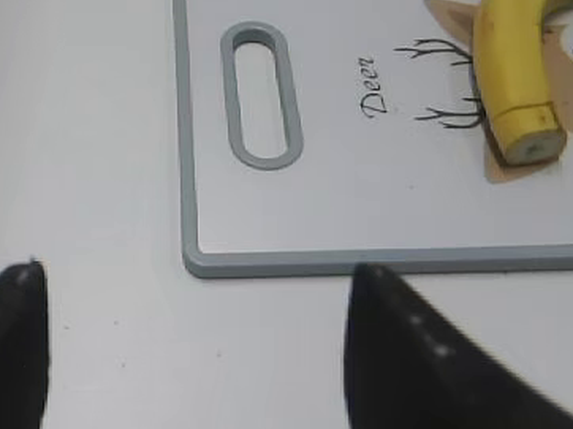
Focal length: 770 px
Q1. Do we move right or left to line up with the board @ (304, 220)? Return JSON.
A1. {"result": "right"}

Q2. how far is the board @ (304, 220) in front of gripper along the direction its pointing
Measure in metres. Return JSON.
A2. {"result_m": 0.254}

